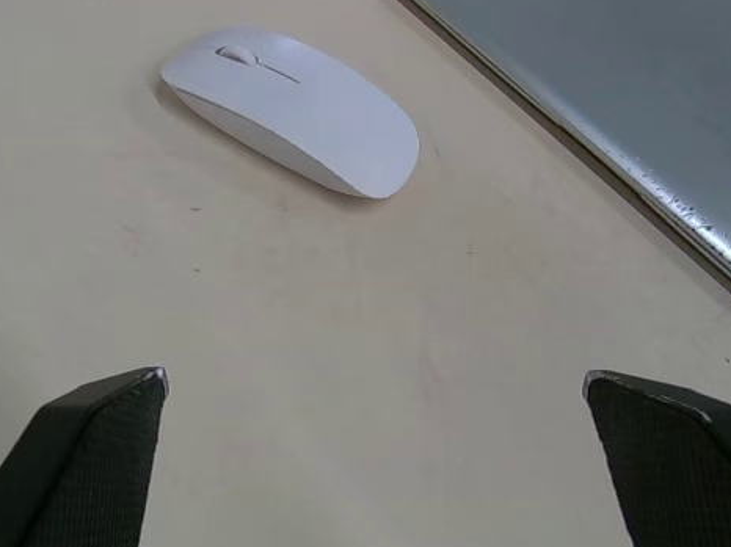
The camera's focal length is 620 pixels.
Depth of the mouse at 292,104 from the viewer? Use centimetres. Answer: 25 cm.
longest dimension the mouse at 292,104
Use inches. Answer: 4 in.
